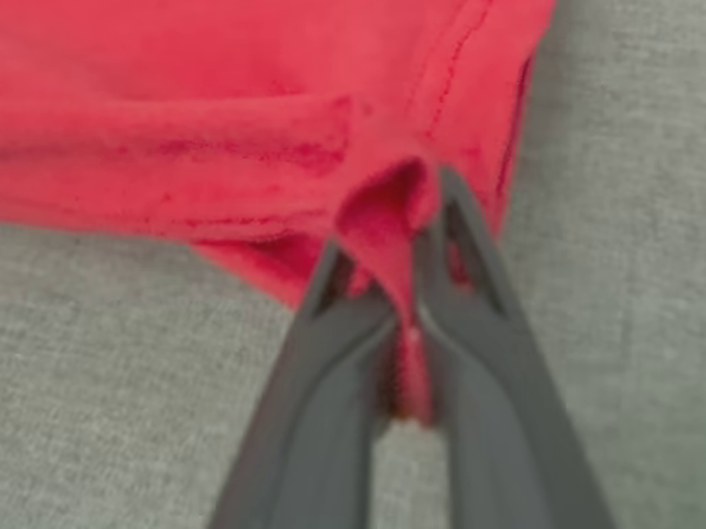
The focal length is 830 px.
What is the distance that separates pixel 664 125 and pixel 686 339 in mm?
43

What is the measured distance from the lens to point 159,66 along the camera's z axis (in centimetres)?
17.4

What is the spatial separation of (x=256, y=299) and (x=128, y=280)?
2.6 cm

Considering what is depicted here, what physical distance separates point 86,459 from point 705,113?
5.21 inches

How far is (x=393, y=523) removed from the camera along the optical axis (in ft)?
0.448

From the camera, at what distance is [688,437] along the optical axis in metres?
0.137

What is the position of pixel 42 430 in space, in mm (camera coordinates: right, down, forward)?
(-56, 29, 156)

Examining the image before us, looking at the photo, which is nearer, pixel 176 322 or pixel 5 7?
pixel 176 322

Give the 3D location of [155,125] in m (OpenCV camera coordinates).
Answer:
(-0.035, -0.025, 0.147)

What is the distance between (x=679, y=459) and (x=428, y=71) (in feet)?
0.261

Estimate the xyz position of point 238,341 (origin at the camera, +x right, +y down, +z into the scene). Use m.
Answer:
(-0.021, 0.013, 0.156)

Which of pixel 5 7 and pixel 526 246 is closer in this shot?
pixel 526 246

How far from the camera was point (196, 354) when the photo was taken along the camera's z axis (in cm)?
15.6

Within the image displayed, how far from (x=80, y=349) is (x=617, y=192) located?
0.105 m

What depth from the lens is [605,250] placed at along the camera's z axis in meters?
0.150

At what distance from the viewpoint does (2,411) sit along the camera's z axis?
15.9cm

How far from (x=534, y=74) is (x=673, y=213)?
0.132 ft

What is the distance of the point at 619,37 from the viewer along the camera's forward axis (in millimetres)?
167

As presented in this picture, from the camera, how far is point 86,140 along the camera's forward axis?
153 mm

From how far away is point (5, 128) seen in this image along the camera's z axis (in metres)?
0.158
